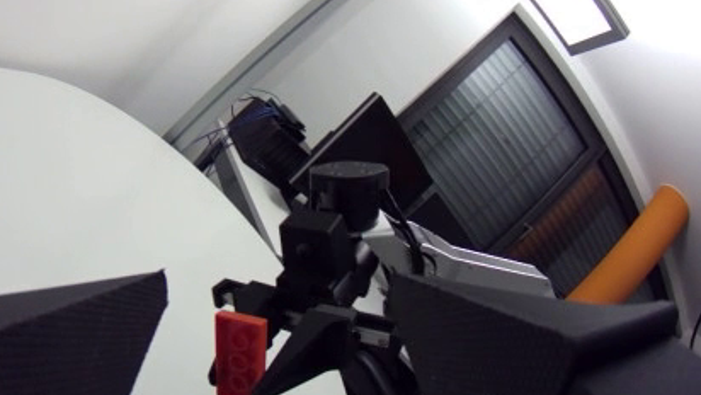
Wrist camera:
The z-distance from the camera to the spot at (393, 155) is 1.5 m.
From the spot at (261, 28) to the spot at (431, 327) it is 1.4 m.
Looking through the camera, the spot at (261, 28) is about 1.3 m away.
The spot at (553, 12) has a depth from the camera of 1.0 m.
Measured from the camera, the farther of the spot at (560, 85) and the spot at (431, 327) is the spot at (560, 85).
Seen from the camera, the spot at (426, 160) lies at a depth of 2.6 m.
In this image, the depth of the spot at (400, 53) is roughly 2.2 m.
